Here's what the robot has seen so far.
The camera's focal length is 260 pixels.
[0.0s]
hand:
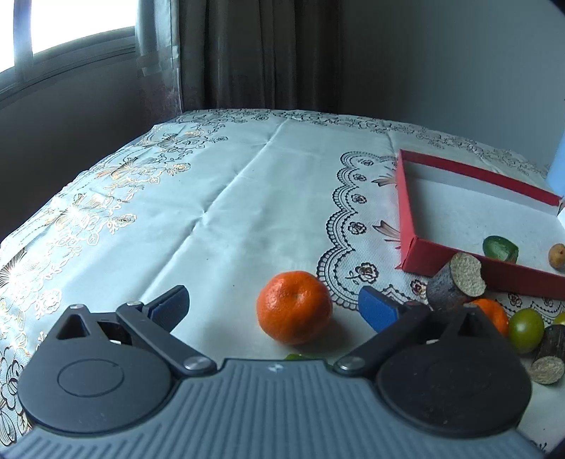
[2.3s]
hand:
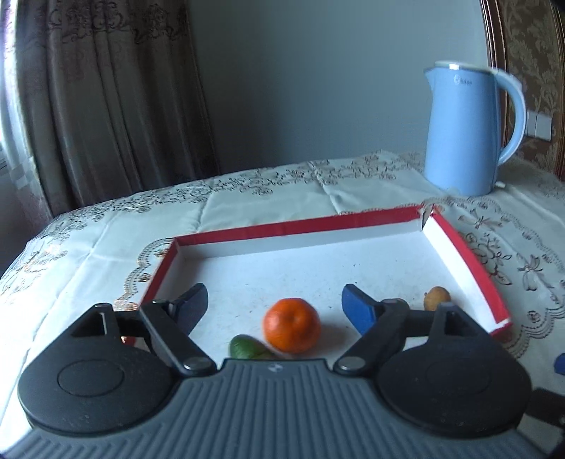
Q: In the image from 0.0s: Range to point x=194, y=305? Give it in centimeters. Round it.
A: 17 cm.
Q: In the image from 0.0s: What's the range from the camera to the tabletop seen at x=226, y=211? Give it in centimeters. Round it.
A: About 25 cm from the camera.
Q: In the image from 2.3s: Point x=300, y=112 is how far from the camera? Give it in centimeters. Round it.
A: I'd estimate 104 cm.
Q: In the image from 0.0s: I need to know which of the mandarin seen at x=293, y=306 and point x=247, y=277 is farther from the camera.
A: It would be point x=247, y=277.
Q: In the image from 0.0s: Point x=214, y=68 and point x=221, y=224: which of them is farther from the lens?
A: Point x=214, y=68, I'd say.
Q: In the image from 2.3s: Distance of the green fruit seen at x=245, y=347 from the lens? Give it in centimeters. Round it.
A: The green fruit seen at x=245, y=347 sits about 17 cm away.
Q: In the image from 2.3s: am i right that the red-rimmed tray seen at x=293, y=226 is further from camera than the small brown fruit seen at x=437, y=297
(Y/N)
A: Y.
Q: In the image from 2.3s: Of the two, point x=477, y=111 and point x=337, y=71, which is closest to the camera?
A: Going with point x=477, y=111.
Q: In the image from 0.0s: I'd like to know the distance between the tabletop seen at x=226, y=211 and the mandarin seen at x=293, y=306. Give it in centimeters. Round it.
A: approx 15 cm
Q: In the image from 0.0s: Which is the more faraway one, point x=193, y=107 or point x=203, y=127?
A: Point x=193, y=107, it's more distant.
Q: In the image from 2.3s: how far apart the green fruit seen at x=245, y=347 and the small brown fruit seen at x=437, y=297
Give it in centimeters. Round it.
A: Straight line: 16 cm.
